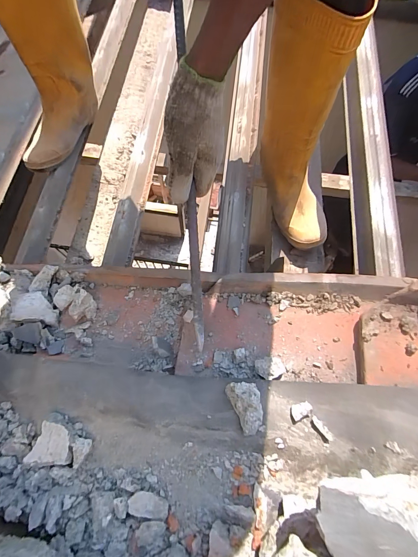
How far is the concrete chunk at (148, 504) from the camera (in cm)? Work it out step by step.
Opposite edges: (127, 502), (168, 508)
Physical size ≈ 4.2 cm
Apparent size = √((168 − 127)² + (508 − 502)²) = 41 px
Focal length ≈ 280 px
Depth = focal length × physical size ÷ apparent size = 280 × 4.2 ÷ 41 = 28.7 cm
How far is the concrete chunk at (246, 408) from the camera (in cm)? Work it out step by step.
Opposite edges: (231, 382), (255, 435)
Physical size ≈ 5.9 cm
Apparent size = √((255 − 231)² + (435 − 382)²) = 58 px
Depth = focal length × physical size ÷ apparent size = 280 × 5.9 ÷ 58 = 28.5 cm
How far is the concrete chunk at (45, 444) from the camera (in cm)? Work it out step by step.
Opposite edges: (23, 458), (71, 458)
Physical size ≈ 5.5 cm
Apparent size = 71 − 23 = 48 px
Depth = focal length × physical size ÷ apparent size = 280 × 5.5 ÷ 48 = 32.1 cm
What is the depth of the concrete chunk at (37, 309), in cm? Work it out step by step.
Opposite edges: (9, 315), (58, 315)
Physical size ≈ 7.6 cm
Apparent size = 58 − 9 = 49 px
Depth = focal length × physical size ÷ apparent size = 280 × 7.6 ÷ 49 = 43.4 cm
